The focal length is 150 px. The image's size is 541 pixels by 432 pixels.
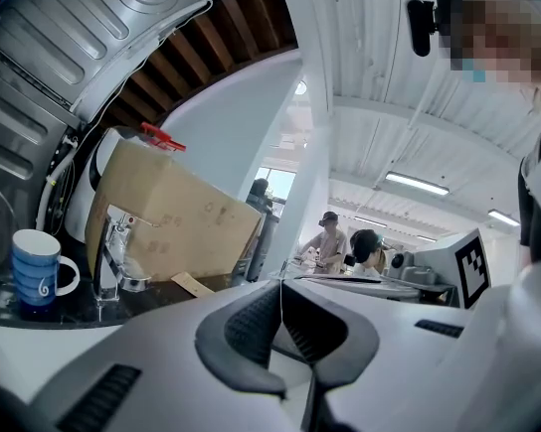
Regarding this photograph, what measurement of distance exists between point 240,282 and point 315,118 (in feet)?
6.42

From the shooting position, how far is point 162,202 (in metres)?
0.29

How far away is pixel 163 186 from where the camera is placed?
281mm

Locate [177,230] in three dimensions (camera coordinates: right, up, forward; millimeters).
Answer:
(-236, -39, 351)

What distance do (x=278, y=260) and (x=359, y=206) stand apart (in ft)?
11.75

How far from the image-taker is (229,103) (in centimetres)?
117.0

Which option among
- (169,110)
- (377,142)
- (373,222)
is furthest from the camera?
(373,222)

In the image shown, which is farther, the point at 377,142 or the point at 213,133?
the point at 377,142

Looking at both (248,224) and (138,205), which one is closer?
(138,205)

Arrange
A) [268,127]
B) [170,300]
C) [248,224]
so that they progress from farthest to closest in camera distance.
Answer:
[268,127] > [248,224] > [170,300]

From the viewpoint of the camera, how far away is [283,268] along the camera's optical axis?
1.17 m

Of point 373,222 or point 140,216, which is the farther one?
point 373,222

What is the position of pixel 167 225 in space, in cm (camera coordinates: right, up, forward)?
(-24.5, -2.5, 32.2)

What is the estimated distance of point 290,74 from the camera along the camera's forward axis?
1.03 meters

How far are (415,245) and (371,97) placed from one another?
440.5 centimetres

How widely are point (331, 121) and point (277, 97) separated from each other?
1.06m

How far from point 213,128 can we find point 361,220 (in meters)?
4.25

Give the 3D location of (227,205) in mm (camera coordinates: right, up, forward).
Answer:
(-141, 35, 479)

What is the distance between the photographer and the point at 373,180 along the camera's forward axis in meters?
2.70

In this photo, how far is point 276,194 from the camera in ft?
13.03

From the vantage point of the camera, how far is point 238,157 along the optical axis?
0.94 m

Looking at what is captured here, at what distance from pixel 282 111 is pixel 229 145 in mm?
484

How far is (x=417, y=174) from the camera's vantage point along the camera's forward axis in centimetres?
192.1
